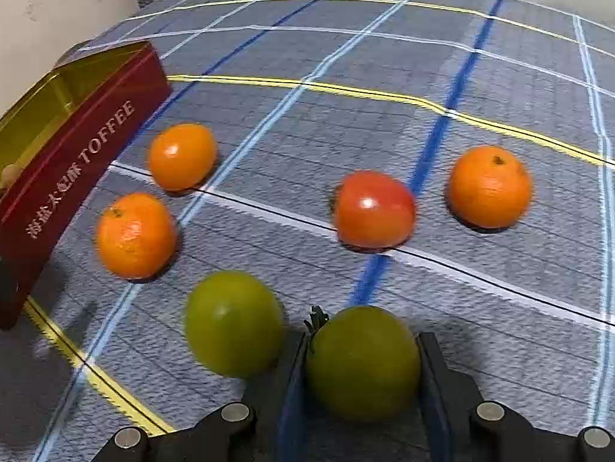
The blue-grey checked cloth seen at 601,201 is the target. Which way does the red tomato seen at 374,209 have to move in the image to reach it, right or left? right
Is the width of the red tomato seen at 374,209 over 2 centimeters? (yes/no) Yes
